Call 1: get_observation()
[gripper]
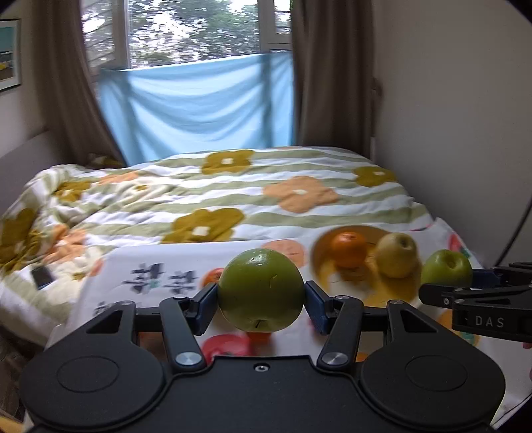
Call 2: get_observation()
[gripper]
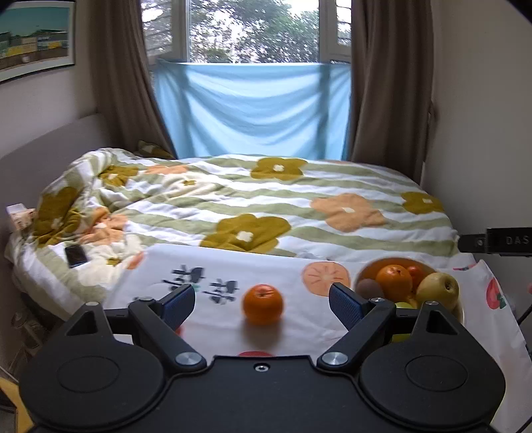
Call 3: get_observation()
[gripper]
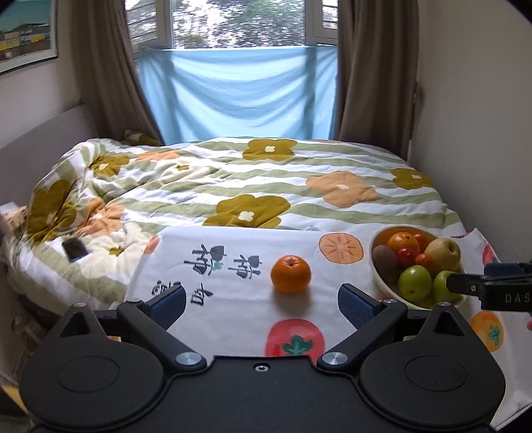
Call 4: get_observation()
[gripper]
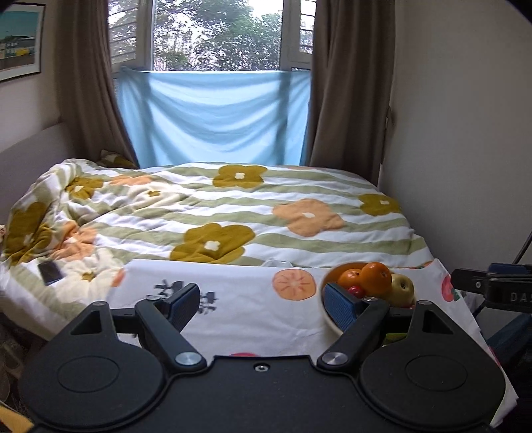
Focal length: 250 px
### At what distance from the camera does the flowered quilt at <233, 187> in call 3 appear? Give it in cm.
Estimated at 98.4 cm.

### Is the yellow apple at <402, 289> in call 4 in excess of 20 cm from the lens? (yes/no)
yes

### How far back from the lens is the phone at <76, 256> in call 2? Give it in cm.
71.7 cm.

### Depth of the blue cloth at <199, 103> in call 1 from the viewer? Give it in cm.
The blue cloth at <199, 103> in call 1 sits about 142.2 cm away.

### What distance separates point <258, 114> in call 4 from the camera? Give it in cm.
Roughly 151.3 cm from the viewpoint.

